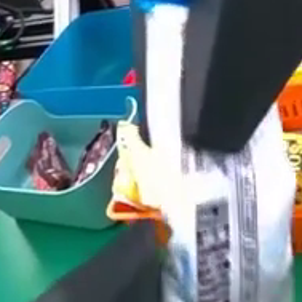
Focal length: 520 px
**How far away does the spot at x=21, y=198 sit from the point where this was shot? Give it in inches.**
15.9 inches

**How far away does the blue-white wrapped candy at x=218, y=270 sit from the point where this was shot? Give it in inches.**
3.9 inches

**How far away does the spot at x=270, y=138 sit from the point where this was shot? Give it in inches.**
4.1 inches

**How far away does the spot at x=288, y=98 sit from the point where this was shot? Give it in inches.**
13.9 inches

**How far away does the spot at x=25, y=108 sit from the point where this was shot? Give it in inches.**
19.1 inches

**How far away does the spot at x=47, y=115 sit from the point where this was shot? Give it in inches.**
19.1 inches

**please estimate depth for the spot at x=0, y=110
Give it in inches.**
96.4 inches

**what is distance of the spot at x=47, y=11 to the camera
Give it in inches.**
30.0 inches

